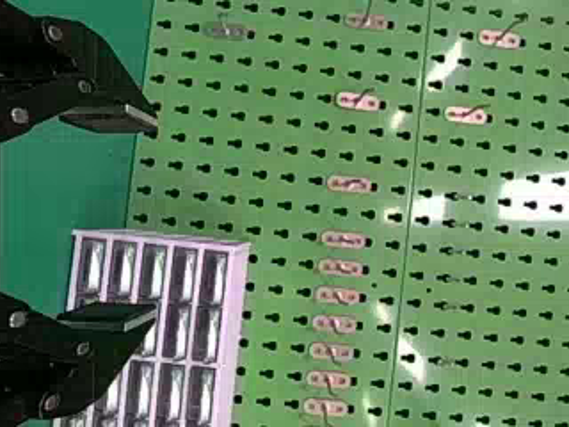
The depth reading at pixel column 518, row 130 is 667 millimetres.
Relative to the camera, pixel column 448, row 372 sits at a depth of 663 millimetres.
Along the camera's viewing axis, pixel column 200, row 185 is 692 millimetres out.
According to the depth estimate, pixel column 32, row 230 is 478 millimetres from the camera.
